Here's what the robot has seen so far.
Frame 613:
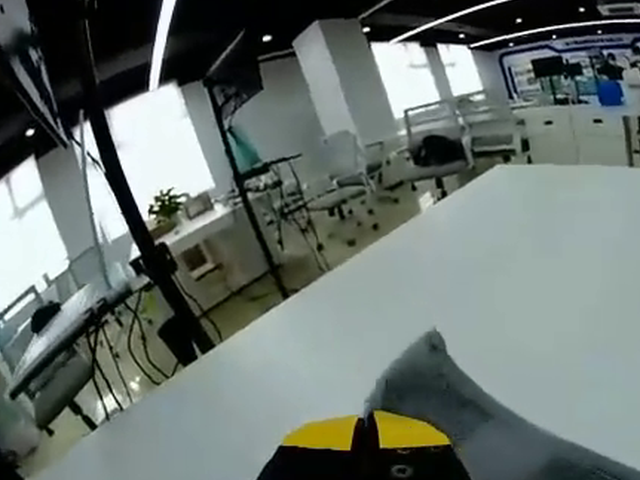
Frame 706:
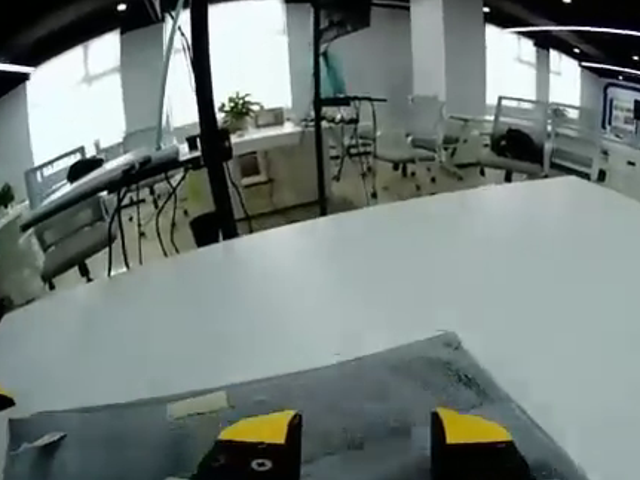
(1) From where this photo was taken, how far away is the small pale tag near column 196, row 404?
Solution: 16 cm.
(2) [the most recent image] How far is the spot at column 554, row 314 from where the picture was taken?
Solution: 19 cm.
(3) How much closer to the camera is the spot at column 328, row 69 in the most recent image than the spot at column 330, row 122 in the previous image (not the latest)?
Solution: 284 cm.
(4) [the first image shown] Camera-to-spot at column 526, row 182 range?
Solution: 54 cm.
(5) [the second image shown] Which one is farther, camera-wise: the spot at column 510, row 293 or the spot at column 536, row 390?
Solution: The spot at column 510, row 293.
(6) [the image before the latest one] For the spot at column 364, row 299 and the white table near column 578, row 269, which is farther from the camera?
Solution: The spot at column 364, row 299.
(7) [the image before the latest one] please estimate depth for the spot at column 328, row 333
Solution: 32 cm.
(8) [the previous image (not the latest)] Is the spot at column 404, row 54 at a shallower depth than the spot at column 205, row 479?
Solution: No.
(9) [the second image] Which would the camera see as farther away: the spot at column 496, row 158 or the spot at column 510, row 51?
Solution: The spot at column 510, row 51.
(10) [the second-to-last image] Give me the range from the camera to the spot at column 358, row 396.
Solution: 22 cm.
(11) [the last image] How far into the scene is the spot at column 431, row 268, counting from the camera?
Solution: 28 cm.
